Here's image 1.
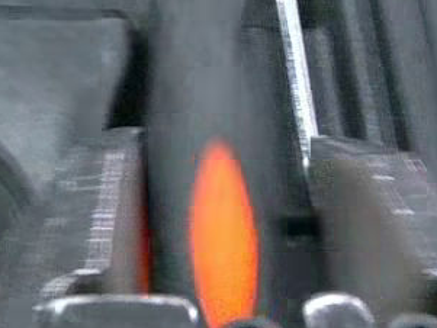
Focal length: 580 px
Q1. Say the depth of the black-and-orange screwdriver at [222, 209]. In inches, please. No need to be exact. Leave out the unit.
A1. 4

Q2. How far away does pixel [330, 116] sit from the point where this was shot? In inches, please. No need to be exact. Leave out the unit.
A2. 5

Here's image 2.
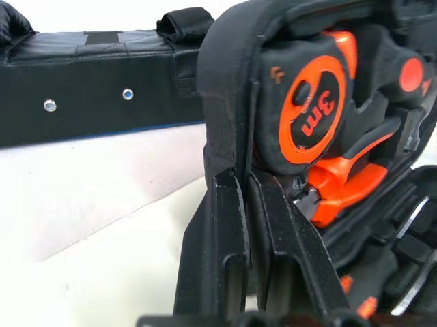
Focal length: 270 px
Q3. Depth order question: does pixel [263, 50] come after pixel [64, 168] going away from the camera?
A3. No.

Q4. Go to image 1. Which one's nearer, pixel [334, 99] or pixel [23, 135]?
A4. pixel [23, 135]

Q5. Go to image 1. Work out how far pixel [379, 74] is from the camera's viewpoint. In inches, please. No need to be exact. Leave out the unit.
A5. 5

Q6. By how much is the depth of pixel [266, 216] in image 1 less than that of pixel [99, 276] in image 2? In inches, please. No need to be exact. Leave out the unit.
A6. 2

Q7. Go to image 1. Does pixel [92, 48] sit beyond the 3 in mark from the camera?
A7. Yes.

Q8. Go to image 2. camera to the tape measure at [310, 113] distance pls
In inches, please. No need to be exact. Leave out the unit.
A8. 4

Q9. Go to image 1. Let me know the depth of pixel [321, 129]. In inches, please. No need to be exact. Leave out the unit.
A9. 5

